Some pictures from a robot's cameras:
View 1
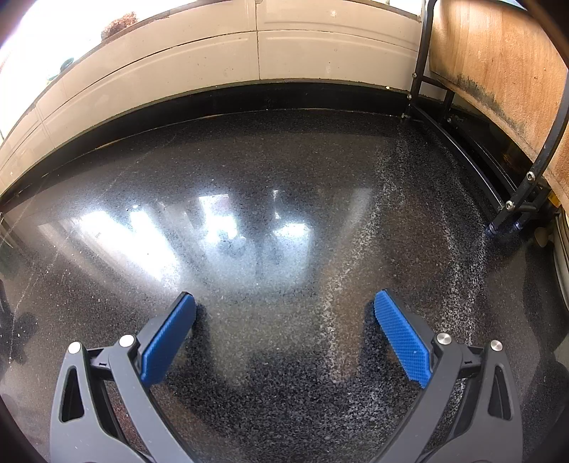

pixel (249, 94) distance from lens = 23.3 centimetres
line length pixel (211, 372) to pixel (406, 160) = 24.6 centimetres
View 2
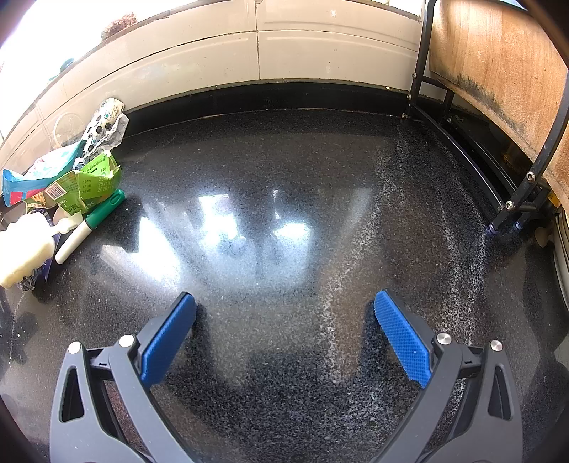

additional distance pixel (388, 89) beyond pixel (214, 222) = 7.7 centimetres
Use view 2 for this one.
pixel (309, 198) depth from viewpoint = 16.2 centimetres
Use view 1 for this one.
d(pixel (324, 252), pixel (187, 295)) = 8.6 centimetres
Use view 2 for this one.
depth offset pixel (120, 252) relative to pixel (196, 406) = 5.3 centimetres
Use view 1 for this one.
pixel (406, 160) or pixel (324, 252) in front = pixel (324, 252)
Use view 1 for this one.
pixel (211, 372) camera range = 9.5 centimetres
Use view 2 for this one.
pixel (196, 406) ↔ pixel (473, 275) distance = 20.6 centimetres
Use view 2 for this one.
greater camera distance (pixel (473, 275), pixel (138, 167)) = pixel (138, 167)
